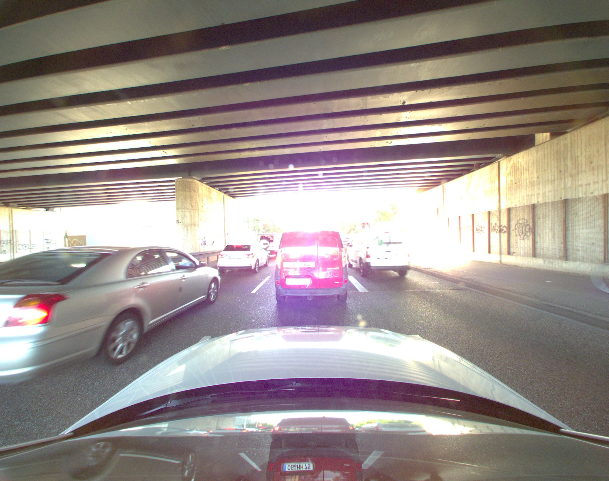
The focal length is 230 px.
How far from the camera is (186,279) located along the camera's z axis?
431cm

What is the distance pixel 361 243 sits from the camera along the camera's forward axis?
30.4 ft

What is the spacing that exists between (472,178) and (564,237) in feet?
17.4

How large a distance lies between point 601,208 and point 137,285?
11.4 m

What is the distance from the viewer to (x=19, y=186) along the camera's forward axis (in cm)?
1533

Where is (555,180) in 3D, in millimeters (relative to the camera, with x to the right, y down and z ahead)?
(8536, -2017, 7900)

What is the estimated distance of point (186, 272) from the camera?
4761 mm

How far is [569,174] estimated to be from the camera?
7439 millimetres

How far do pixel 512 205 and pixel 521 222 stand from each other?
0.80 meters

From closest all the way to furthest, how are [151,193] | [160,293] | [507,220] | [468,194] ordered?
[160,293]
[507,220]
[468,194]
[151,193]

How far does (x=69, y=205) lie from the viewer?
2164cm

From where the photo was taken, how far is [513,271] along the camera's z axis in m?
8.24

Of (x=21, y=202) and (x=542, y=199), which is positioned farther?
(x=21, y=202)

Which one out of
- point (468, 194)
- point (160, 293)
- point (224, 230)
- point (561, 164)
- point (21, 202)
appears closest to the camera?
point (160, 293)

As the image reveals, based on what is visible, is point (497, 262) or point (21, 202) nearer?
point (497, 262)

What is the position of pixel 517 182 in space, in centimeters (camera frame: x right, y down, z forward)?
(854, -228, 932)

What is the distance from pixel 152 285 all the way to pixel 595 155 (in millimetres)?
11755

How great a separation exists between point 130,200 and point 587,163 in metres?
28.3

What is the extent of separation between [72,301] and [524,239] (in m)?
12.9

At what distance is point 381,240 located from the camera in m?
8.27

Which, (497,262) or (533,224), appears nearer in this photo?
(533,224)

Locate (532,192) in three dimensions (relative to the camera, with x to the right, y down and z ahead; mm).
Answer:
(8544, -1748, 8695)

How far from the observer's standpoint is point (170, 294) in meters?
3.75
